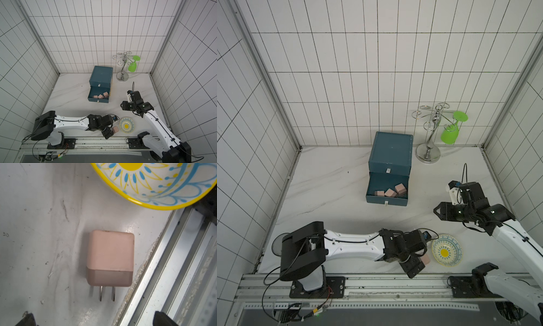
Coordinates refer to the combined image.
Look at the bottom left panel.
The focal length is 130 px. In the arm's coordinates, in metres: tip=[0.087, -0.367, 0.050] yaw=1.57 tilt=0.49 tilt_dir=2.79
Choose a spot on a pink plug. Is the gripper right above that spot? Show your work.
Pink plug: pixel (110, 257)
Spot straight below the gripper: (85, 297)
Gap right in the picture ≈ 0.018 m
Gap up in the picture ≈ 0.041 m
Picture right, in the arm's axes = (cos(yaw), sin(yaw)) = (cos(1.57), sin(1.57)) = (0.001, 1.000)
Picture up, in the arm's axes = (-sin(yaw), cos(yaw)) = (-1.000, 0.001)
Move = gap right · picture right + gap up · picture up = 0.018 · (0.001, 1.000) + 0.041 · (-1.000, 0.001) = (-0.041, 0.018) m
Target = tip + move = (0.087, -0.367) + (-0.041, 0.018) = (0.046, -0.349) m
Length of the move = √((-0.041)² + 0.018²) = 0.045 m
Lined up (within 0.02 m)? 0.045 ≥ 0.02, so no
